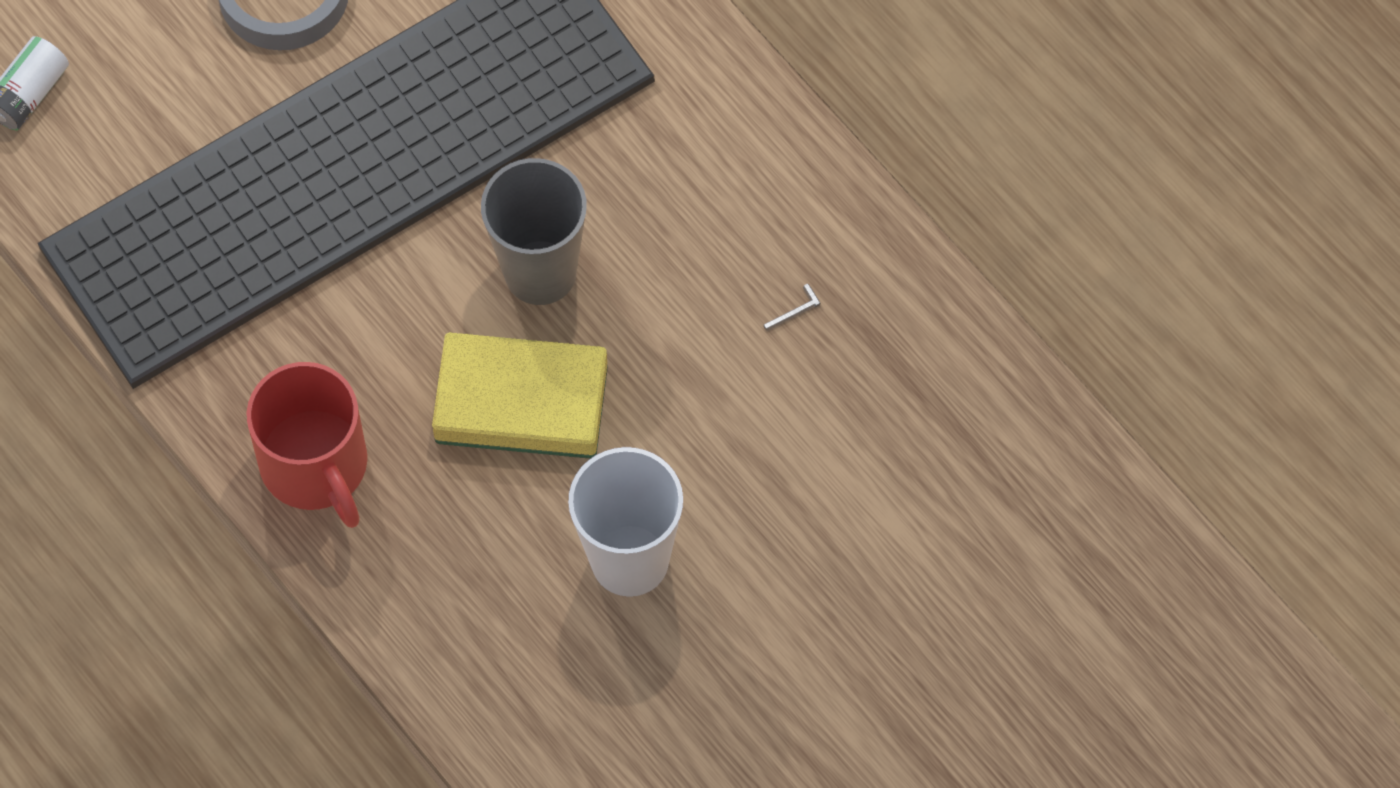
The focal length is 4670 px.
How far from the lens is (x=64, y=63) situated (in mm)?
3335

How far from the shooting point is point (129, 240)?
328.3 cm

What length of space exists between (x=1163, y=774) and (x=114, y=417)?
1.43 meters

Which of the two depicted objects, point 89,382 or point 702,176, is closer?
point 702,176

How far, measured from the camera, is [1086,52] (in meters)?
4.40

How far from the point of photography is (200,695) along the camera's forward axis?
415.0 cm

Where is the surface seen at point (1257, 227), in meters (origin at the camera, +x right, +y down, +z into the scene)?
(0.516, -0.154, 4.321)

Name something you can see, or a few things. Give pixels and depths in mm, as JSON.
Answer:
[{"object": "cup", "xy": [627, 518], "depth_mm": 3196}, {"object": "sponge", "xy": [520, 395], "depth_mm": 3219}]

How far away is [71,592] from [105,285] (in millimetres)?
967

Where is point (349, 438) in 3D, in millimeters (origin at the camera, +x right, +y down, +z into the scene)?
(-236, 30, 3150)

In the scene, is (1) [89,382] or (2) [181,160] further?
(1) [89,382]

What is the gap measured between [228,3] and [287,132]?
11.0cm

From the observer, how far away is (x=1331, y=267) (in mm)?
4304

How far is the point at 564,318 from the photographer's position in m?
3.27

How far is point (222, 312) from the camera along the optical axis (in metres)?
3.26

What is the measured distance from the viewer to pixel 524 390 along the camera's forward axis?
10.565 ft

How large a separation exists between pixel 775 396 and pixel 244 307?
1.235 ft
